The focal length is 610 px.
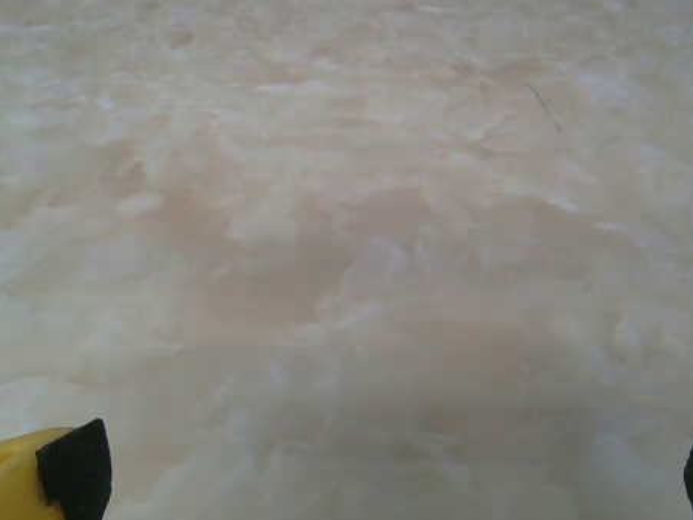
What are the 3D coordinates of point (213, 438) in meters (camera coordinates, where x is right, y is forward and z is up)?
(-0.040, 0.190, -0.054)

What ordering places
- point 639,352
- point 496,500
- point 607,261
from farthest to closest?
point 607,261 > point 639,352 > point 496,500

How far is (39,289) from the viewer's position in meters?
0.230

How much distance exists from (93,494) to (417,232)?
0.547 feet

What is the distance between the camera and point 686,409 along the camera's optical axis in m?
0.186

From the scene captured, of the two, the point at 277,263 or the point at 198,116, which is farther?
the point at 198,116

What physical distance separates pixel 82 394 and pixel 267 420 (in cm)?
6.1

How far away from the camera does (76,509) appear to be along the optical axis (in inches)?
3.55

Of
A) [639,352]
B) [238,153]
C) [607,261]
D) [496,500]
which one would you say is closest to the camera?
[496,500]

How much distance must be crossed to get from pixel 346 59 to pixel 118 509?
0.783ft

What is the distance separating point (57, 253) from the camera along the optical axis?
24.1cm

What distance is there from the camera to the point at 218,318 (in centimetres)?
21.8

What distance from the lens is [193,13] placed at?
360mm

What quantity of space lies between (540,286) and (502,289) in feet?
0.048

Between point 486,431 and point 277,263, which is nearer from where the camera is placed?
point 486,431

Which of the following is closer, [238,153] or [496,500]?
[496,500]

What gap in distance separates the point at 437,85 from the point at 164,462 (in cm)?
21.5

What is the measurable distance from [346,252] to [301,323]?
3.5 cm

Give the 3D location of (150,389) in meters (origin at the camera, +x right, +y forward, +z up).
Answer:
(-0.062, 0.202, -0.041)

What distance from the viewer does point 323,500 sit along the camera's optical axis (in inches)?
6.93

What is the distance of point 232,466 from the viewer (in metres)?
0.184

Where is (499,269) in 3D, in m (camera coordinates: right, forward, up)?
(0.058, 0.227, -0.003)

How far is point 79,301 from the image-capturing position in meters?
0.226
